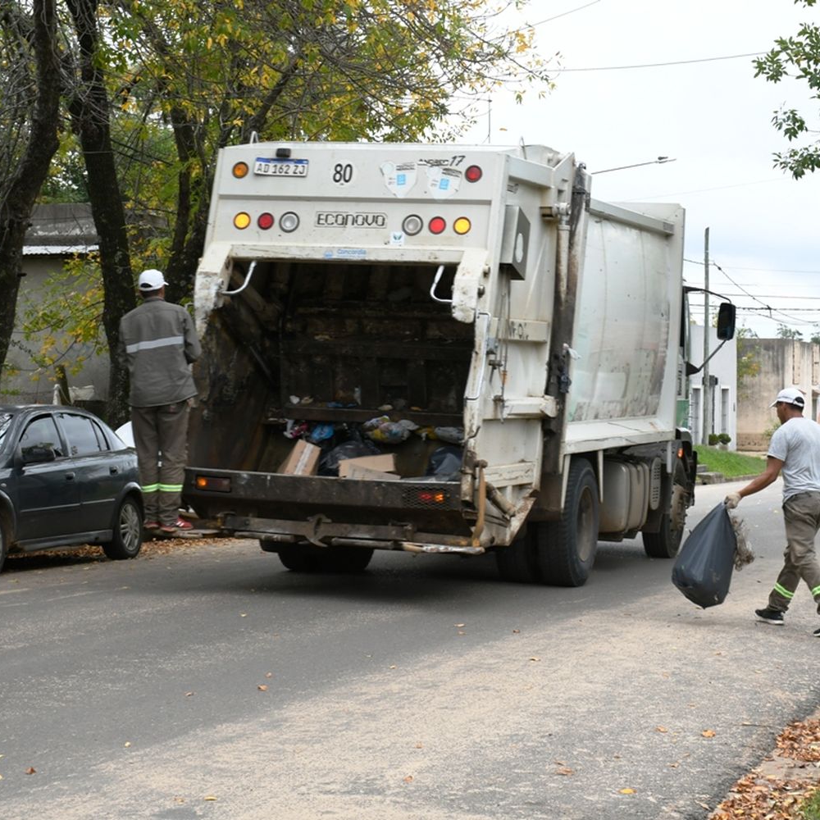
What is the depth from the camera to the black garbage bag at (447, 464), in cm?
1152.3
